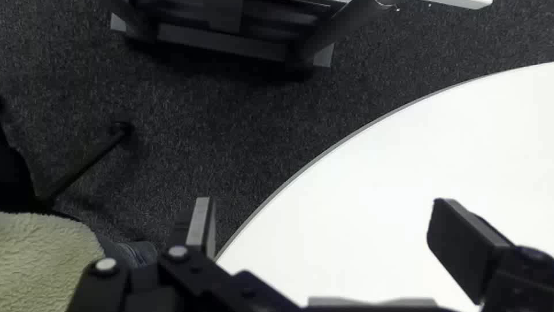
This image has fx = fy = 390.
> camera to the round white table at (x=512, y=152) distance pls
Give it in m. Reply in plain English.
The distance between the lens and the round white table at (x=512, y=152) is 0.482 m.
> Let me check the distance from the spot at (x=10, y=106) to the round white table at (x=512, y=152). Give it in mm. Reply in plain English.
The distance from the spot at (x=10, y=106) to the round white table at (x=512, y=152) is 1205 mm.
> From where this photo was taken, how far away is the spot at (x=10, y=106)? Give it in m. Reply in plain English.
The estimated depth of the spot at (x=10, y=106) from the camera is 1.073 m.
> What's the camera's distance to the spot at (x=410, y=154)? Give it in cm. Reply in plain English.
The spot at (x=410, y=154) has a depth from the camera of 46.8 cm.
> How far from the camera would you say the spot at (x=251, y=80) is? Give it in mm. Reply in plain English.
The spot at (x=251, y=80) lies at roughly 1155 mm from the camera.
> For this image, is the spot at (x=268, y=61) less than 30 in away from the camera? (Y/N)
N
